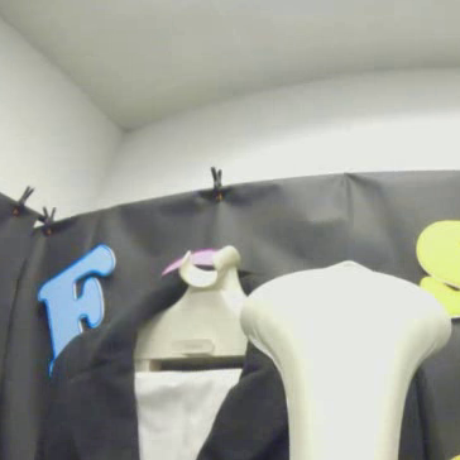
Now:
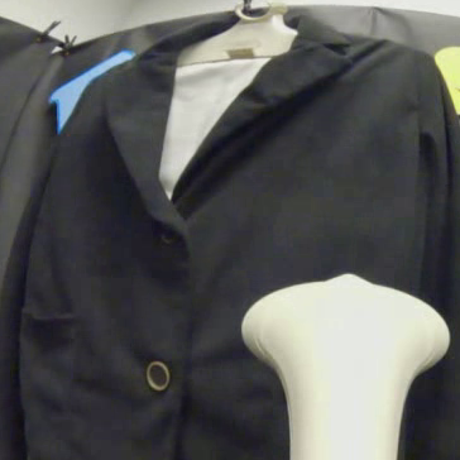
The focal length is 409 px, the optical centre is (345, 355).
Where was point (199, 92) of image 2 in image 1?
[160, 418]
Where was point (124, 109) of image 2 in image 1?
[89, 433]
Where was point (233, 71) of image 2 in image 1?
[190, 387]
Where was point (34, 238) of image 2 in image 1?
out of view
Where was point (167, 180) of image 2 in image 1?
out of view
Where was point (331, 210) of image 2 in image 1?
out of view
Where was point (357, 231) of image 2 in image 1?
out of view
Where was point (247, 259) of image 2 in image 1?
out of view
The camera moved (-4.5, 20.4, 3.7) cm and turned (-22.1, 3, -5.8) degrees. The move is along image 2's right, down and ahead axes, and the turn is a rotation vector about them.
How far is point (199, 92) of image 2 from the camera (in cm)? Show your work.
In image 1: (160, 418)
Lens distortion: too large to triangulate
Depth ≈ 28.9 cm
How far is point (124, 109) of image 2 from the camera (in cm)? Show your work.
In image 1: (89, 433)
Lens distortion: too large to triangulate
Depth ≈ 27.2 cm
